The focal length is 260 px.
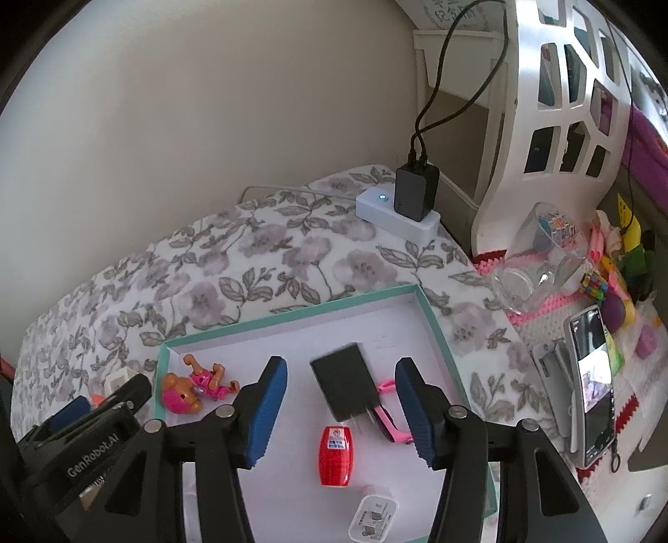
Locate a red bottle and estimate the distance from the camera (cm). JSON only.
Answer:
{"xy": [334, 449], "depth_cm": 17.7}

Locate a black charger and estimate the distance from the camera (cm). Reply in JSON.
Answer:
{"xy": [345, 386], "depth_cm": 19.9}

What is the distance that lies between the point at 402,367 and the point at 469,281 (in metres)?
0.23

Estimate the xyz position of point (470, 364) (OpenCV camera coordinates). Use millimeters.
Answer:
(130, 69, 224)

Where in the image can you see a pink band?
[390, 426]

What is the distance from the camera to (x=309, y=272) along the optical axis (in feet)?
1.03

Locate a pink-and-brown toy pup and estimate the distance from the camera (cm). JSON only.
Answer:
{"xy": [192, 386], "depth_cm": 21.0}

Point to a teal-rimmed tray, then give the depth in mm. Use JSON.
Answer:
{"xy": [438, 336], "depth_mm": 222}

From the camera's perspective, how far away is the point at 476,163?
0.34 meters

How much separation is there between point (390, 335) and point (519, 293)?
0.17 metres

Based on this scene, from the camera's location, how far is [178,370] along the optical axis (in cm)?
25.1

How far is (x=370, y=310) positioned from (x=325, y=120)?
0.36m

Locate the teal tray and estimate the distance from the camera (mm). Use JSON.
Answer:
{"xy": [293, 314], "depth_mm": 250}

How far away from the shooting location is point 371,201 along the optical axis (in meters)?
0.34

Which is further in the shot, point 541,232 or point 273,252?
point 273,252

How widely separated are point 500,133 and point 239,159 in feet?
1.39

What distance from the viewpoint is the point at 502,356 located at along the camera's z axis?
221 mm

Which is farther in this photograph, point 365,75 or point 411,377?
point 365,75

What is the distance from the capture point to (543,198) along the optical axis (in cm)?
26.6

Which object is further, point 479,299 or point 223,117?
point 223,117

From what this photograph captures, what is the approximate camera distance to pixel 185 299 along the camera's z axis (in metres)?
0.31

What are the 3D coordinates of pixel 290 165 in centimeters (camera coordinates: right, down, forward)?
(-9.1, -24.3, 43.5)

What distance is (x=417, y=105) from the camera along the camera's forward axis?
0.39 m
